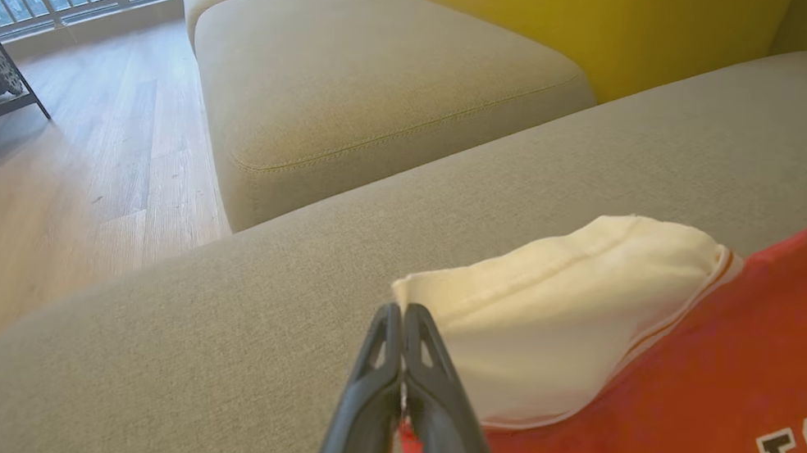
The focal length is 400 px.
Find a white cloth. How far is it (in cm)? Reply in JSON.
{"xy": [556, 296], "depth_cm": 12.6}
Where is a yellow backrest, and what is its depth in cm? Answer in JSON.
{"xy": [614, 10], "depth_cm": 57.0}
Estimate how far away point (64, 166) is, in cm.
133.5
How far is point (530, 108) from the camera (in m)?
0.572
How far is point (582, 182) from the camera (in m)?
0.310
